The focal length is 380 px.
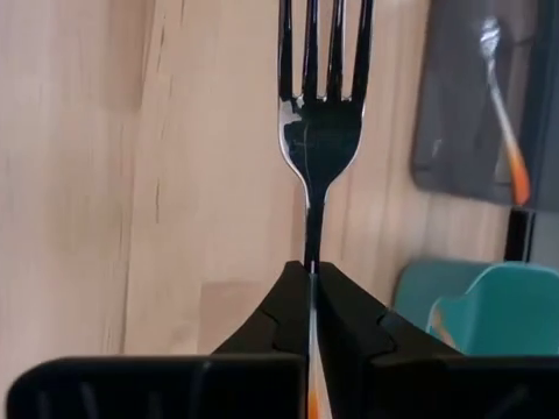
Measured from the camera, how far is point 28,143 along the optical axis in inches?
7.77

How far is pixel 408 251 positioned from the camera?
13.38 inches

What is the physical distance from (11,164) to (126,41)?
92mm

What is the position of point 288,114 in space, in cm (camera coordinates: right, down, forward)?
(0.2, -2.3, 9.3)

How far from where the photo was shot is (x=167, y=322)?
242 millimetres

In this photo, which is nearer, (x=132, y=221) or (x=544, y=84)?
(x=132, y=221)

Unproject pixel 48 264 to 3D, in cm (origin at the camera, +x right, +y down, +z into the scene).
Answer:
(-12.8, 3.1, 20.7)

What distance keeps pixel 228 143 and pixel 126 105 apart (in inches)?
2.59

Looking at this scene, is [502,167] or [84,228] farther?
[502,167]

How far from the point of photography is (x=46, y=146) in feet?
0.66

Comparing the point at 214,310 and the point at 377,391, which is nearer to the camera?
the point at 377,391

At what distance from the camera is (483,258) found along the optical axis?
39.5 centimetres

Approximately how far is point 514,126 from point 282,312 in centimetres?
41.6

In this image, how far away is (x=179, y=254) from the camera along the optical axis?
9.50 inches

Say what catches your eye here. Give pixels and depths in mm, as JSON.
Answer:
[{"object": "silver fork", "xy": [326, 111], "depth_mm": 91}, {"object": "orange-handled fork", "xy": [516, 167], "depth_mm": 338}]

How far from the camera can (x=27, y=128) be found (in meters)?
0.20

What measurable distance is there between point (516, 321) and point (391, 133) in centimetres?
21.9

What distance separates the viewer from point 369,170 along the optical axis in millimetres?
309
